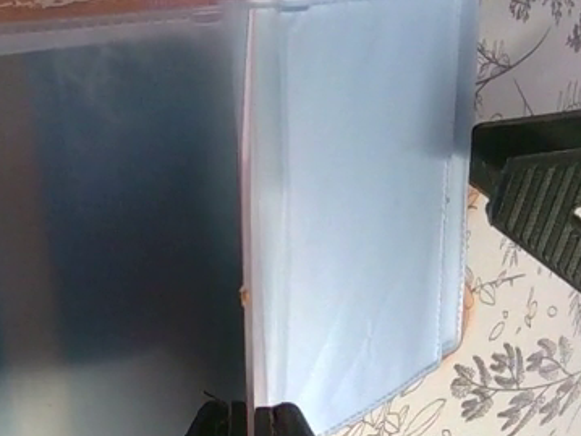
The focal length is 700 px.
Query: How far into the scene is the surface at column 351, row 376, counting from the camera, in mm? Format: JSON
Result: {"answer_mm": 163}
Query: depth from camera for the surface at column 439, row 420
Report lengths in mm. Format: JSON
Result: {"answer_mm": 216}
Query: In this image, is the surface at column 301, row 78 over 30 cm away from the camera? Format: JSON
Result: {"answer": false}
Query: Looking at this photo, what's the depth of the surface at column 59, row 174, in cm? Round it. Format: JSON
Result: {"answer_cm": 10}
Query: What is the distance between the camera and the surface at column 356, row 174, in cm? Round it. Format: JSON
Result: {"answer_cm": 15}
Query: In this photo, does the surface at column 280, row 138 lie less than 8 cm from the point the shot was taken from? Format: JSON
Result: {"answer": false}
